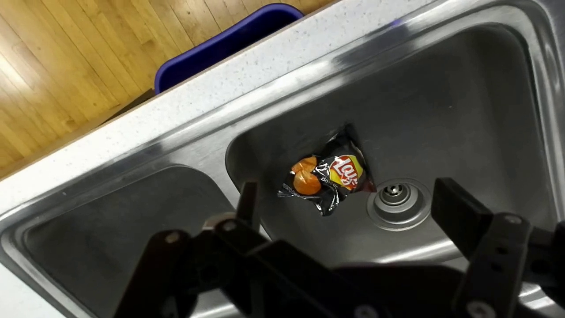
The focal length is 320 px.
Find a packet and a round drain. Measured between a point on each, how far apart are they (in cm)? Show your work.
Packet: pixel (328, 176), depth ≈ 49.7 cm
Round drain: pixel (399, 204), depth ≈ 61.1 cm
Gap across the image ≈ 16.2 cm
Depth gap = 61.1 - 49.7 = 11.4 cm
Total distance = √(gap across the image² + depth gap²) = √(16.2² + 11.4²) = 19.8 cm
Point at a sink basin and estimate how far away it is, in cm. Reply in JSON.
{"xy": [442, 84], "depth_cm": 46.5}
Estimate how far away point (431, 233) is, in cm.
60.3
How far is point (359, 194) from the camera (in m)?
0.575
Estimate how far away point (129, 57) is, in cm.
121.2
